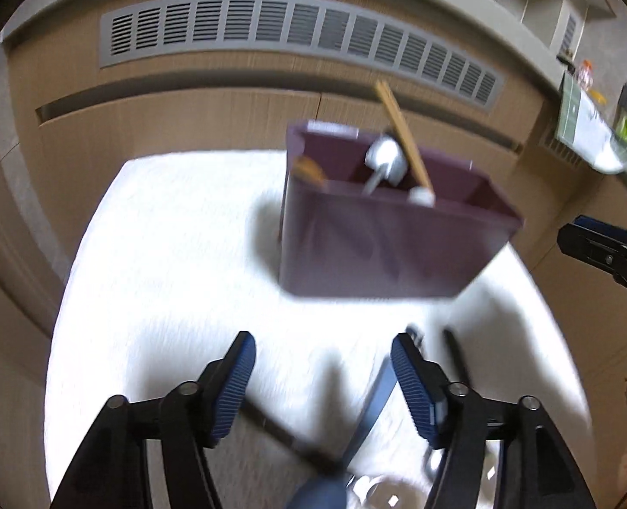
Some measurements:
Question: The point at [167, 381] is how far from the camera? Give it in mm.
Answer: About 139 mm.

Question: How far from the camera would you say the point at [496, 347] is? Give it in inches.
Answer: About 7.9 in.

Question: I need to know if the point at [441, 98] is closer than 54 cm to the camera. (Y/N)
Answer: Y.

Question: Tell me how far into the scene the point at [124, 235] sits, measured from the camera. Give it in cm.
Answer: About 20.8 cm.

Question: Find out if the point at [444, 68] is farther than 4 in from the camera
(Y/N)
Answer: Y.

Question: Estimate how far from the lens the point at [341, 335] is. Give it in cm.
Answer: About 18.8 cm.

